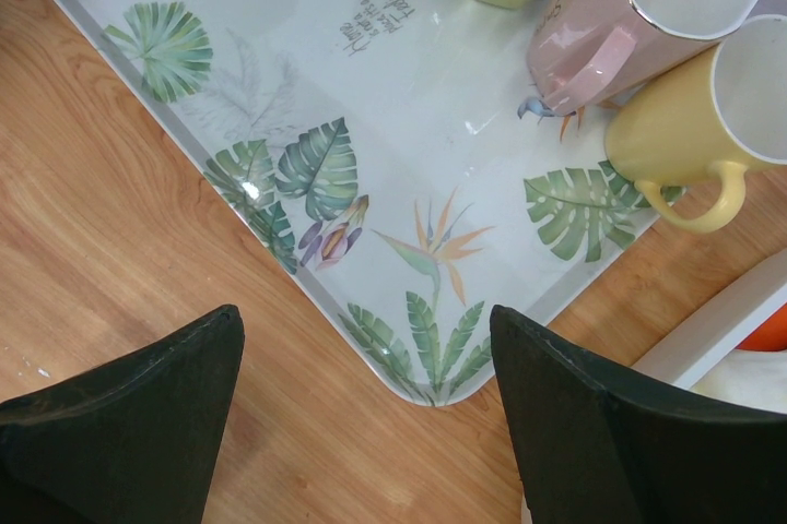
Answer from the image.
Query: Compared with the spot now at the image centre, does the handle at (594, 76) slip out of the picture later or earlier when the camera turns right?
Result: later
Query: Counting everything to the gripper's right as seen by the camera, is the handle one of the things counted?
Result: yes
